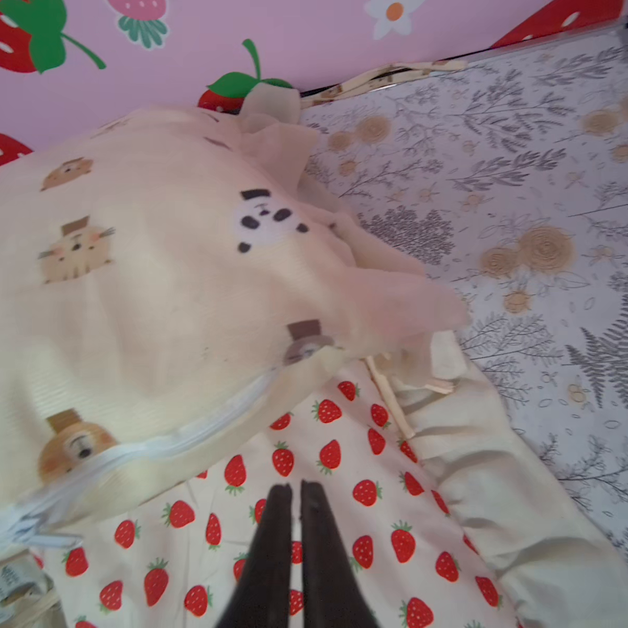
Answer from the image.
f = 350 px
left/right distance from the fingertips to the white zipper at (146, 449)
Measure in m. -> Probably 0.053m to the left.
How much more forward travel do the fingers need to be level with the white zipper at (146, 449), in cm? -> 2.9cm.
